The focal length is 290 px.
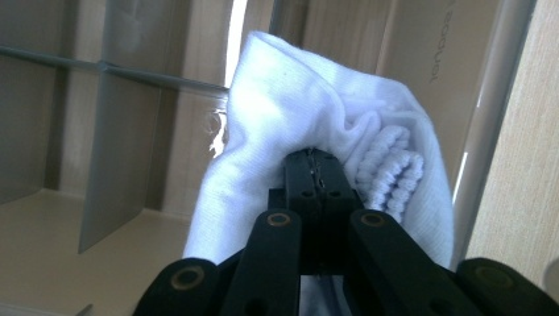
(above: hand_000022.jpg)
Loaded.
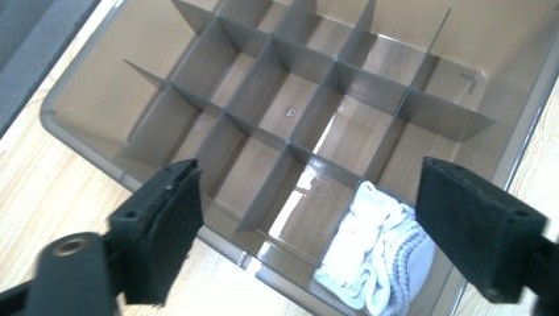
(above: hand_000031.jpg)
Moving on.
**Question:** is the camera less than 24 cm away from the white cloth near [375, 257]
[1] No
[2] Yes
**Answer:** 2

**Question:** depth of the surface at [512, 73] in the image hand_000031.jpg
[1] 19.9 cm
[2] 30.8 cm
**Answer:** 1

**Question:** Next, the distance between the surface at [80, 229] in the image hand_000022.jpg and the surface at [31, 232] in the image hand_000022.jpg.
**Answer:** 1.7 cm

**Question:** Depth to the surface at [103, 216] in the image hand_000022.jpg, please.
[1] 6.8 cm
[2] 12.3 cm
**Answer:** 2

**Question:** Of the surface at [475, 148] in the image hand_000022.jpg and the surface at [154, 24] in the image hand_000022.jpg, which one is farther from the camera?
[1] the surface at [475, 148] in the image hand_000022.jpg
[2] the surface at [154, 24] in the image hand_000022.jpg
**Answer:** 2

